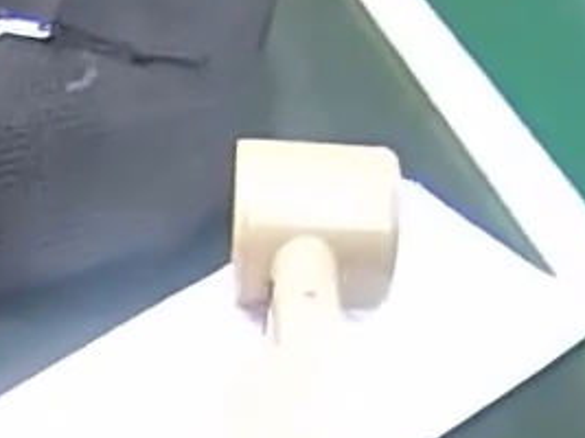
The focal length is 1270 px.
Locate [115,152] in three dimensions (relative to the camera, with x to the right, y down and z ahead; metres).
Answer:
(-0.066, -0.025, 0.471)

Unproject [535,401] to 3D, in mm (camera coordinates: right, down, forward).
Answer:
(85, 64, 449)

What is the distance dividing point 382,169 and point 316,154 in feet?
0.078

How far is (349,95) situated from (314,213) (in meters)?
0.130

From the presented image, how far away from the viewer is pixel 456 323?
55.5cm

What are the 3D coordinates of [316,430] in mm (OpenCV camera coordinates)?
(8, 74, 448)

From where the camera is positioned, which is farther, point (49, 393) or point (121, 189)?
point (121, 189)

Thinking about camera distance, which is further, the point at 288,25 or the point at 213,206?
the point at 288,25

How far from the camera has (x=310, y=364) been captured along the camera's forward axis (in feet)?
1.478

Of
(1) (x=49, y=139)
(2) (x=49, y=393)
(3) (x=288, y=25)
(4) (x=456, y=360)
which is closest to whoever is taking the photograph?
(2) (x=49, y=393)

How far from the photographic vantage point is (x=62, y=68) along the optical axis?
0.478 meters

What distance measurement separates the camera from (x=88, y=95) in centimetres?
47.6

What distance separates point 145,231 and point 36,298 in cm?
4.9

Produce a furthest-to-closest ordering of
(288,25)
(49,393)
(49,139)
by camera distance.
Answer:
(288,25) → (49,139) → (49,393)

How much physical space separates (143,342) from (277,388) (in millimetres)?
50

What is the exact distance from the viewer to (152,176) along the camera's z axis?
18.73 inches

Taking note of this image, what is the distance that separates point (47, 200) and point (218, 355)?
88mm

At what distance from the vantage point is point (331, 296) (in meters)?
0.440

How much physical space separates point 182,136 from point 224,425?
111 mm

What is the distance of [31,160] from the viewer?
18.19 inches

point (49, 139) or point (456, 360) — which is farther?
point (456, 360)

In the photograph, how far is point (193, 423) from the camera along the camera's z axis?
0.434 metres

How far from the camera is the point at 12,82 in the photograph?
0.469 meters
